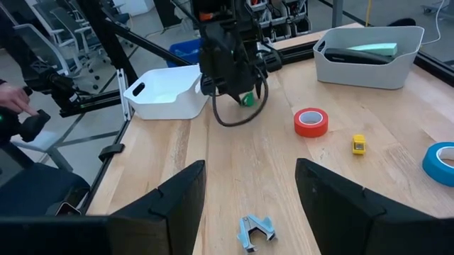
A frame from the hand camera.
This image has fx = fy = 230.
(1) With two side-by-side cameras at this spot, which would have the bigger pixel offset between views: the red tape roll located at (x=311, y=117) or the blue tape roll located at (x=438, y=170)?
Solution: the blue tape roll
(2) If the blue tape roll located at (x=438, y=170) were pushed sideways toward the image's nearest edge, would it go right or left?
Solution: right
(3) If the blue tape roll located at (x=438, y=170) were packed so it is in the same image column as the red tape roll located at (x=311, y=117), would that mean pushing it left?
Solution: yes
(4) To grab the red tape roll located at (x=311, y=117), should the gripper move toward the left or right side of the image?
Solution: right
